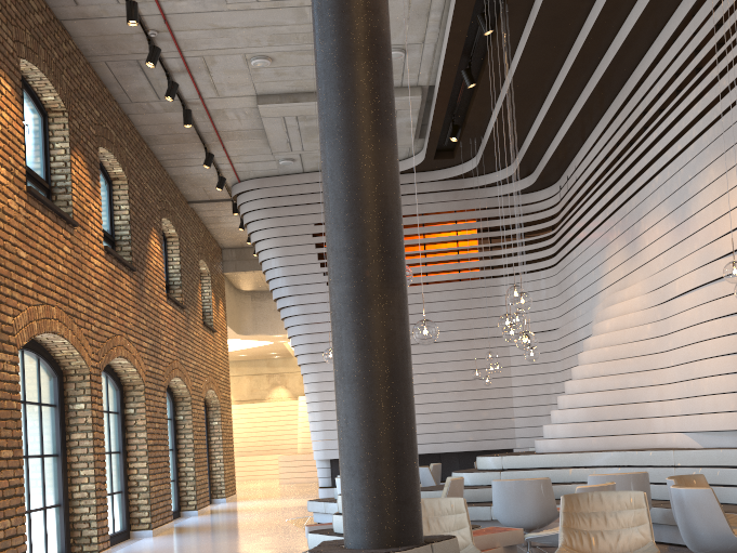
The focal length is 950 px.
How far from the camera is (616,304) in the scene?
11854mm

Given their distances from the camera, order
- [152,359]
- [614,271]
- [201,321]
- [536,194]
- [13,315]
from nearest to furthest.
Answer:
[13,315] → [614,271] → [152,359] → [536,194] → [201,321]

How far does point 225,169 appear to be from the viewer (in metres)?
17.2

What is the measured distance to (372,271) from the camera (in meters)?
4.42

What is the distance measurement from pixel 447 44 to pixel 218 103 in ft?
12.2

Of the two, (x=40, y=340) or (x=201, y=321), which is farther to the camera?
(x=201, y=321)

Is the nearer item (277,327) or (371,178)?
(371,178)

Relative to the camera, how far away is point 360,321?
4.39m

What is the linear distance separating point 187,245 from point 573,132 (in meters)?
8.15

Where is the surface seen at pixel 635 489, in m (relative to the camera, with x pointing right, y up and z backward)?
(2.45, -1.94, -8.56)

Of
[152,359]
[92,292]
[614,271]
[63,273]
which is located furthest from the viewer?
[152,359]

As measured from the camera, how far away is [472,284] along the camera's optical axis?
17.0 meters

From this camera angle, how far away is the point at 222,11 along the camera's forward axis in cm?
1122

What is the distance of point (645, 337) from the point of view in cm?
1098

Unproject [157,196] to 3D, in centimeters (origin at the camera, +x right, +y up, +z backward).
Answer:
(-350, 131, -1610)

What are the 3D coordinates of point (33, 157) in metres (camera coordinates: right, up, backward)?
(-3.67, 1.29, -10.67)

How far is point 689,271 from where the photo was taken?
976 centimetres

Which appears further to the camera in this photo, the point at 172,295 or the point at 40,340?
the point at 172,295

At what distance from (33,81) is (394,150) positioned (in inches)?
285

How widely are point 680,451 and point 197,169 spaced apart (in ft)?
34.1

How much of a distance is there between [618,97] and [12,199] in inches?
296

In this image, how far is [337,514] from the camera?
8.73 metres

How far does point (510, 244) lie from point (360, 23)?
12.7 m
